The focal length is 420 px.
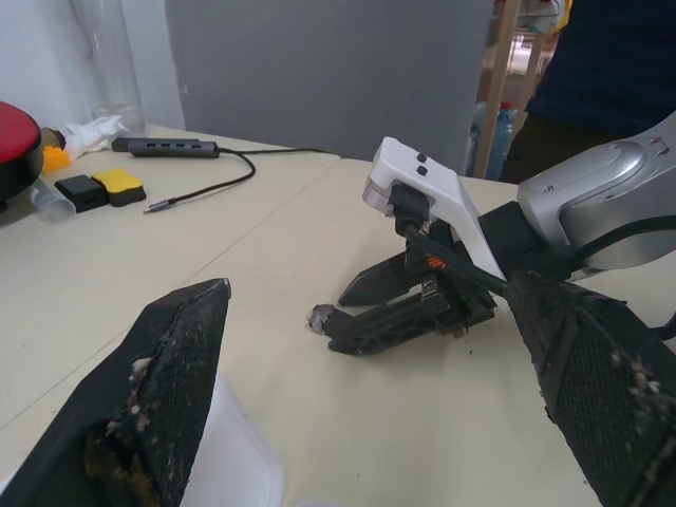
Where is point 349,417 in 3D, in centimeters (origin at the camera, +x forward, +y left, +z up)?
(23.1, -0.6, -9.0)

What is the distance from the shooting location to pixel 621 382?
6.3 centimetres

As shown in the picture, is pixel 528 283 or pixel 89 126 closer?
pixel 528 283

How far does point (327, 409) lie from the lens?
236 mm

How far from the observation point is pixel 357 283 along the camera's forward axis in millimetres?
290

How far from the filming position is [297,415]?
233 millimetres

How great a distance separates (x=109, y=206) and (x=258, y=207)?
0.172 metres

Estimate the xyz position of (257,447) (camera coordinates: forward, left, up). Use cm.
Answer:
(17.1, 3.3, -7.9)

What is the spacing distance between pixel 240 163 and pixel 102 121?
248 mm

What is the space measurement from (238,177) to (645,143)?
0.455 m

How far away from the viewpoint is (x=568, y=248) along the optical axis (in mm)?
210

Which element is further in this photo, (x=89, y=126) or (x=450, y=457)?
(x=89, y=126)

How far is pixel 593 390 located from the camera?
0.070 m

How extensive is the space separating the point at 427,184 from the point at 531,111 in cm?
71.6

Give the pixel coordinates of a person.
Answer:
(613, 73)

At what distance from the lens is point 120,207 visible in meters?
0.477

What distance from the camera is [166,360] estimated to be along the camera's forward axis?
0.065 meters
